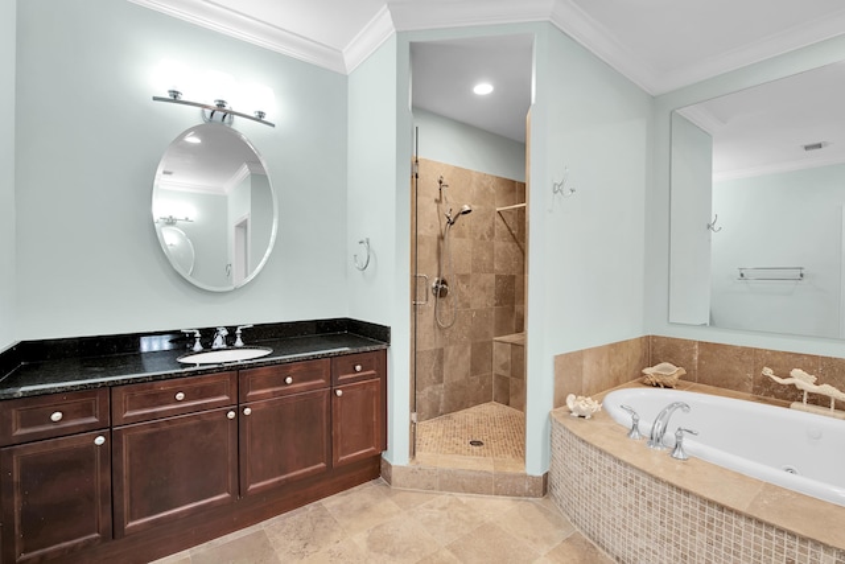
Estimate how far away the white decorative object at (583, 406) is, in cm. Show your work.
Endpoints: (565, 403), (601, 410)
Real span ≈ 20.5 cm
Span in the image = sqrt((601 - 565)^2 + (410 - 403)^2) = 37 px
Focal length ≈ 380 px
Depth = focal length * real span / span in the image = 380 * 20.5 / 37 = 210.5 cm
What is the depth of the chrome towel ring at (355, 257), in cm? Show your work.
Endpoints: (362, 238), (362, 271)
Real span ≈ 21.9 cm
Span in the image = 271 - 238 = 33 px
Depth = focal length * real span / span in the image = 380 * 21.9 / 33 = 252.2 cm
